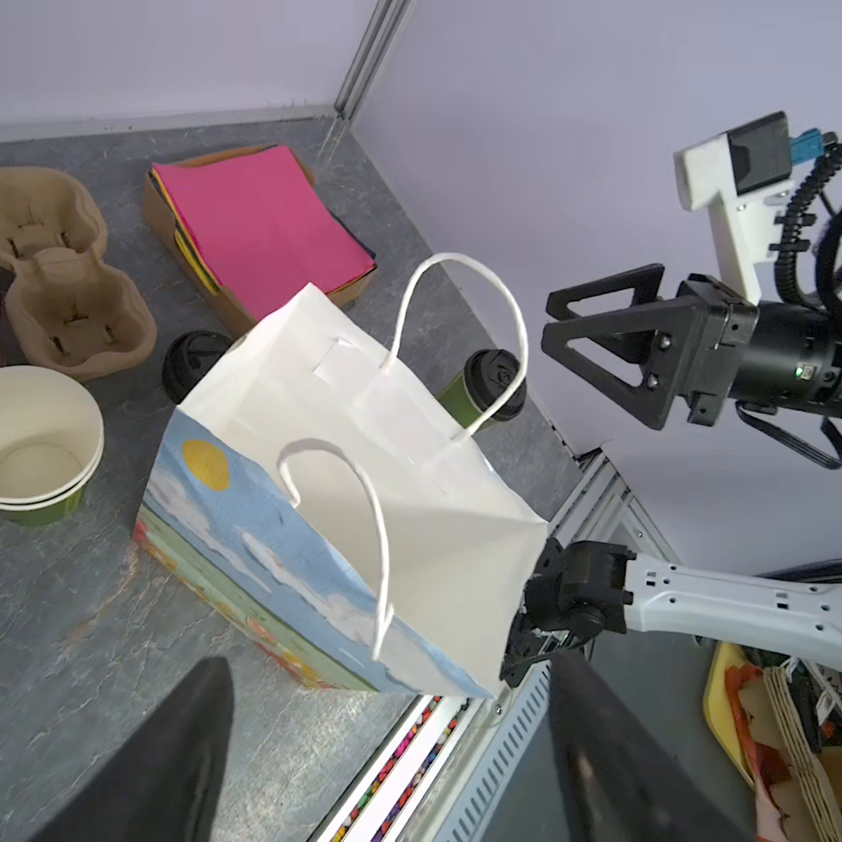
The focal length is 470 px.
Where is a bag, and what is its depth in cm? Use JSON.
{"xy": [315, 539], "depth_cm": 22.9}
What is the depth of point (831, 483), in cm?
63.0
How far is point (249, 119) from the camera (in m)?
0.729
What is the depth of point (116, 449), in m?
0.445
